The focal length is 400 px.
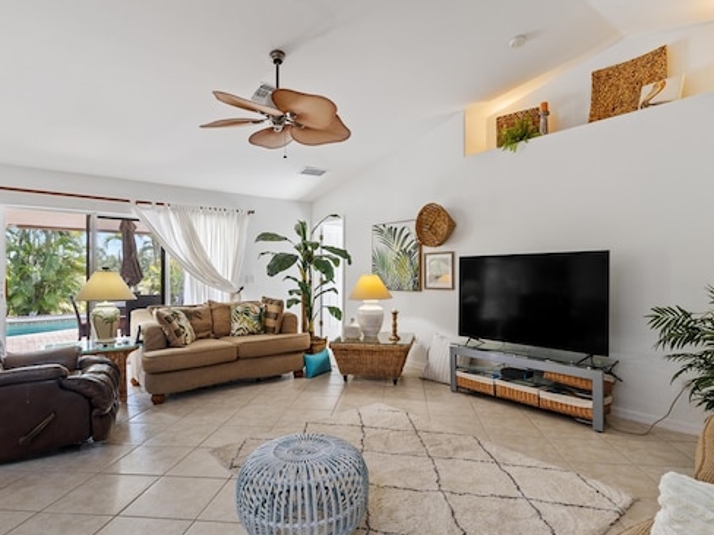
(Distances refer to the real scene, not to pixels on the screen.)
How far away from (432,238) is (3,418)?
159 inches

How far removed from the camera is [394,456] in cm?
268

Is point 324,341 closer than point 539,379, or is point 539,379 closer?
point 539,379

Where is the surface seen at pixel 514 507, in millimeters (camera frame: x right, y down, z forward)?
(820, 1253, 2079)

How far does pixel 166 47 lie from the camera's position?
2.91 m

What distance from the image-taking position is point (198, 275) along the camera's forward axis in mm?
5612

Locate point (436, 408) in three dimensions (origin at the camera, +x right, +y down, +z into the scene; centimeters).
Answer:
(73, 129, 366)

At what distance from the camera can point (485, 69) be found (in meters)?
3.71

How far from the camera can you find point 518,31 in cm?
321

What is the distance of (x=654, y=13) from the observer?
10.2 ft

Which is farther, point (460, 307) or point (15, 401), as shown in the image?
point (460, 307)

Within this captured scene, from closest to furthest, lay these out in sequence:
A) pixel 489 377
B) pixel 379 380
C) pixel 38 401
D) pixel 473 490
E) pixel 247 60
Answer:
pixel 473 490
pixel 38 401
pixel 247 60
pixel 489 377
pixel 379 380

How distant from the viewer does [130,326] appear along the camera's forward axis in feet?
15.5

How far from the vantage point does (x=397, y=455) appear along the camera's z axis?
2.70 metres

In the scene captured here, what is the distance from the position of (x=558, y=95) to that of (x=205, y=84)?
3307 mm

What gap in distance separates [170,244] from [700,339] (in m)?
5.54

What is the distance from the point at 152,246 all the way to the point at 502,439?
16.0 feet

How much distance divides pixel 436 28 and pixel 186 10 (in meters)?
1.74

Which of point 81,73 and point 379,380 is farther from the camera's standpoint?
point 379,380

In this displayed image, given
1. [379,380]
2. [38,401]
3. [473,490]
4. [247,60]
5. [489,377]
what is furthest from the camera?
[379,380]

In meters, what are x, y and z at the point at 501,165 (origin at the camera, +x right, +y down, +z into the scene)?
(1.52, -1.07, 4.24)

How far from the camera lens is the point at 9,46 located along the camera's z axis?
2738 millimetres

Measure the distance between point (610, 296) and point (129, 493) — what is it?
379 cm
